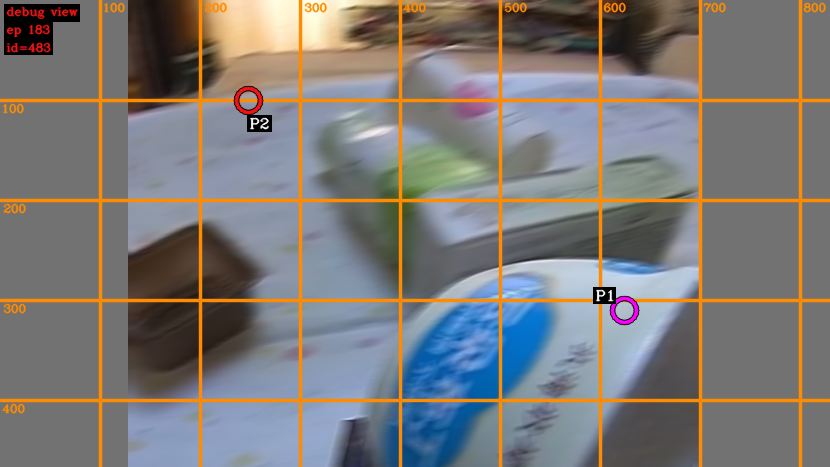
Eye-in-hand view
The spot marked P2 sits 398 mm from the camera.
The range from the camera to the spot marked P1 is 73 mm.
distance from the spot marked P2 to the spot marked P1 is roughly 378 mm
